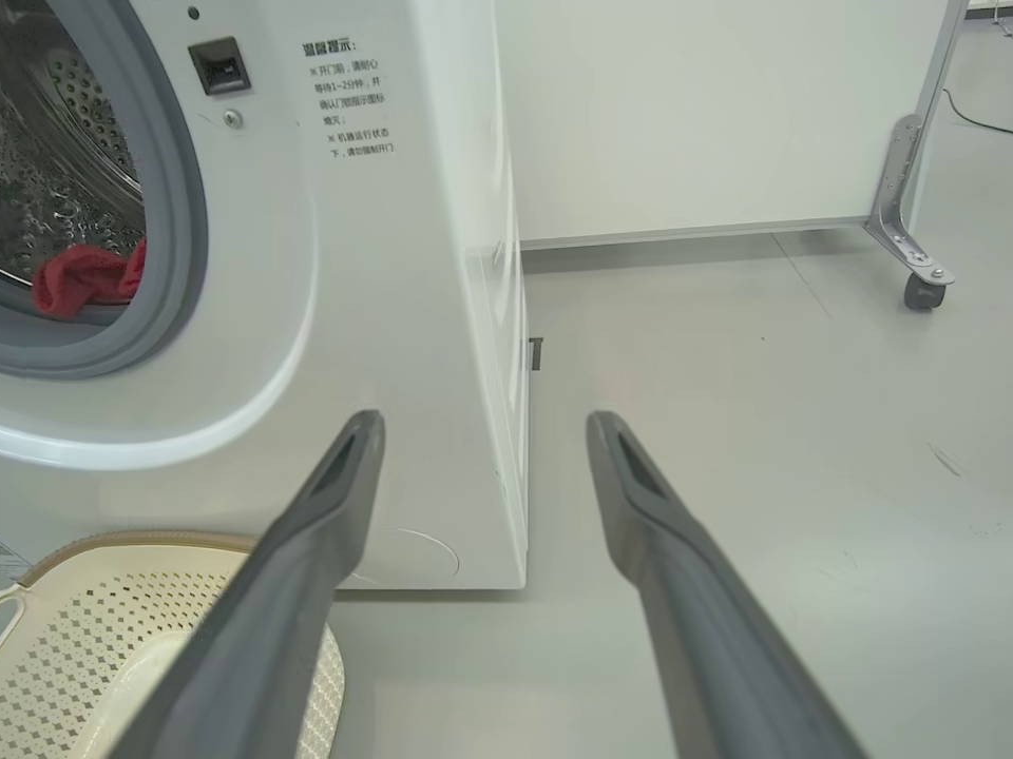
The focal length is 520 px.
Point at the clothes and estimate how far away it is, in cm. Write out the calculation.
Pixel: (84, 279)
Endpoints: (87, 245), (91, 304)
Size in pixels = √((91 - 87)² + (304 - 245)²) = 59 px
Physical size ≈ 4.6 cm
Depth = focal length · physical size / size in pixels = 520 · 4.6 / 59 = 40.5 cm
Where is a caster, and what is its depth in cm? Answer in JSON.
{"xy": [921, 291], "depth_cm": 69.5}
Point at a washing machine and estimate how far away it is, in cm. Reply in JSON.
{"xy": [382, 315], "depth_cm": 28.5}
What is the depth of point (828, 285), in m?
0.791
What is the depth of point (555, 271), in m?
0.970
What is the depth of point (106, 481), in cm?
40.2
